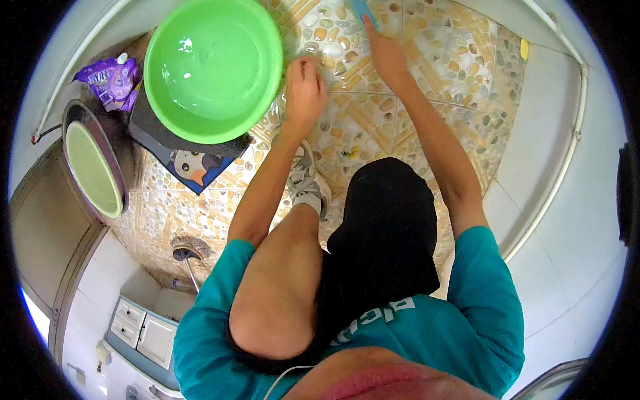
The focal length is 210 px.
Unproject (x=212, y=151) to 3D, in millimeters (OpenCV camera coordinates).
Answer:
(-326, -134, 543)

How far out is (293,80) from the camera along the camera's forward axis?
34.3cm

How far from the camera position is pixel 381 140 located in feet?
1.723

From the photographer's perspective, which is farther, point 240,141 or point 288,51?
point 240,141

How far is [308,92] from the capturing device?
0.342m

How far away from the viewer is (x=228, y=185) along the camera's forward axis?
0.637m

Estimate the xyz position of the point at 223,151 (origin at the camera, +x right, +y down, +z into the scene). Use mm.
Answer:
(-286, -131, 545)

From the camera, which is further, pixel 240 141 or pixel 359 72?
pixel 240 141

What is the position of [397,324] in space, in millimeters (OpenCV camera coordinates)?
(88, 149, 191)

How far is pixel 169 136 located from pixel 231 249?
474 mm

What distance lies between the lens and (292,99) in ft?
1.172

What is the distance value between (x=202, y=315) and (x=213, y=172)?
0.507 metres

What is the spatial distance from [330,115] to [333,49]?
0.170 metres

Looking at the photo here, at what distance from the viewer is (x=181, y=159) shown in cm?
55.1

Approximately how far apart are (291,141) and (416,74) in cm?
34.7

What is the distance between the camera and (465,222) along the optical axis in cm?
23.9

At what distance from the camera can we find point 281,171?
1.197 feet

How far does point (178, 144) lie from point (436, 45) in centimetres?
77.3

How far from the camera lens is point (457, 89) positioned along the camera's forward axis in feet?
1.297

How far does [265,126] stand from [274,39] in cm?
25.8
